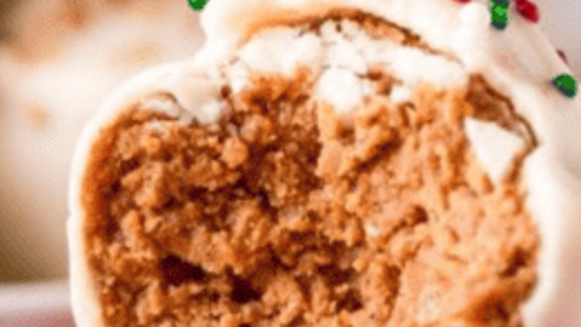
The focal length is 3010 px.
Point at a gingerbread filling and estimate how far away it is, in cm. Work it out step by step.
Pixel: (314, 248)
Edges: (87, 239), (533, 256)
Size in pixels = sqrt((533 - 87)^2 + (256 - 239)^2) = 446 px
Actual size ≈ 3.1 cm
Depth = focal length * actual size / size in pixels = 3010 * 3.1 / 446 = 20.9 cm
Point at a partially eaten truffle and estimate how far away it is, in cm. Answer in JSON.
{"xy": [368, 223], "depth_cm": 20.5}
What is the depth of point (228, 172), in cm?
20.6
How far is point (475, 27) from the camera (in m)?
0.198
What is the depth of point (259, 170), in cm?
20.8
